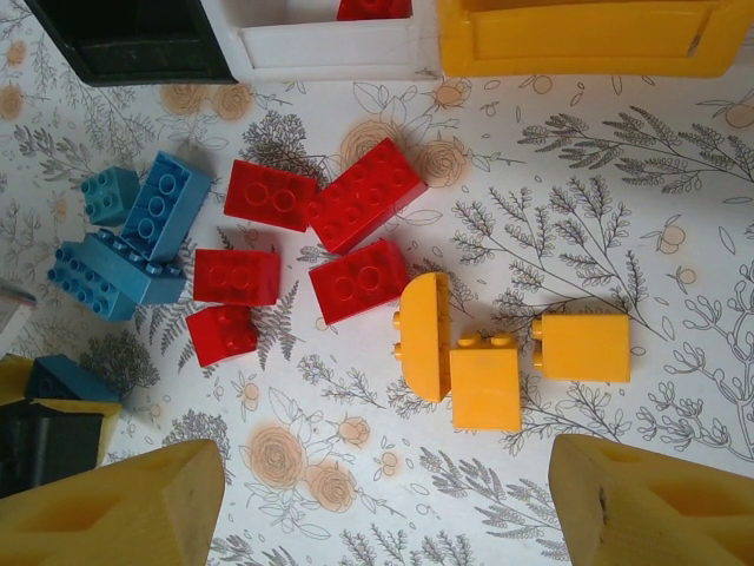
(1) Hey, quick one: is the black bin at <119, 48> or the white bin at <319, 53> farther from the gripper's fingertips?
Solution: the black bin
(2) As the image shows it, is the white bin at <319, 53> left or right of the orange bin at <577, 48>?
Solution: left
